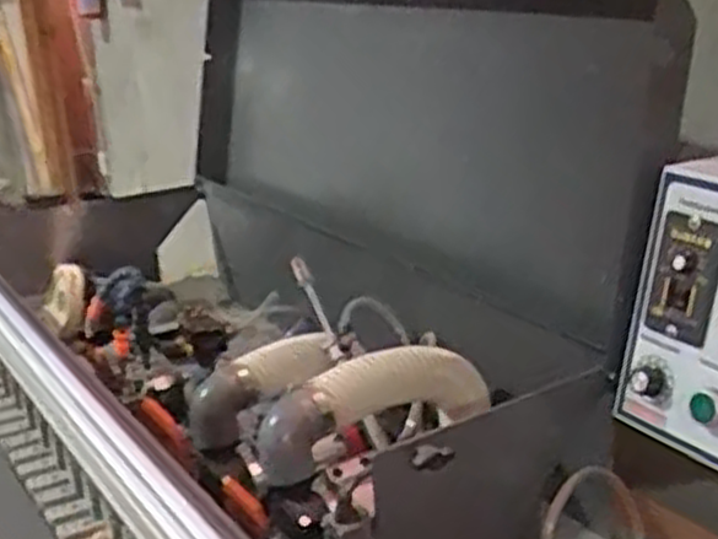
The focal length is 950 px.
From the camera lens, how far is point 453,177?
3.522 ft

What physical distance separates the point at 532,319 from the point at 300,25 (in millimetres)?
561

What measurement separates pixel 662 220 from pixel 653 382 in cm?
12.7

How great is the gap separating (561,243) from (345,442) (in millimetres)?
314

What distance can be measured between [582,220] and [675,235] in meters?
0.167

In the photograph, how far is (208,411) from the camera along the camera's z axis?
985mm

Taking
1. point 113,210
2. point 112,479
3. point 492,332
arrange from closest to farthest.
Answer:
point 112,479 < point 492,332 < point 113,210

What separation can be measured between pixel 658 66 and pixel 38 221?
0.972 m

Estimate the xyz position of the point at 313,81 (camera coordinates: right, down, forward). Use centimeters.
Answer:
(-5.9, -24.7, 126.1)

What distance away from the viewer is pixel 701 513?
3.478 ft

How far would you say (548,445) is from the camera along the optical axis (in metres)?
0.808

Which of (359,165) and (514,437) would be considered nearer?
(514,437)

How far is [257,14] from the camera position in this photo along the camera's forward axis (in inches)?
52.61

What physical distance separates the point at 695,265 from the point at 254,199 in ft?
2.609

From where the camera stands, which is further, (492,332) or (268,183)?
(268,183)

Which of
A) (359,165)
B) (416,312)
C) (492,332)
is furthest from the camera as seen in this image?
(359,165)

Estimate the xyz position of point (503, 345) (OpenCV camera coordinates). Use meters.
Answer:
(0.149, 0.078, 0.971)

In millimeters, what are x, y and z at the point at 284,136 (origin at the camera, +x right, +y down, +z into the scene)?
(-103, -182, 1318)

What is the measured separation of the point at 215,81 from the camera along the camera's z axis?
142.9 centimetres

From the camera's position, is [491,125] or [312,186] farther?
[312,186]

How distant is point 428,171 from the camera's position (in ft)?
3.649

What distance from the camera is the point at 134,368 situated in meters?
1.189

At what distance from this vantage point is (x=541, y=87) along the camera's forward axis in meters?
0.941
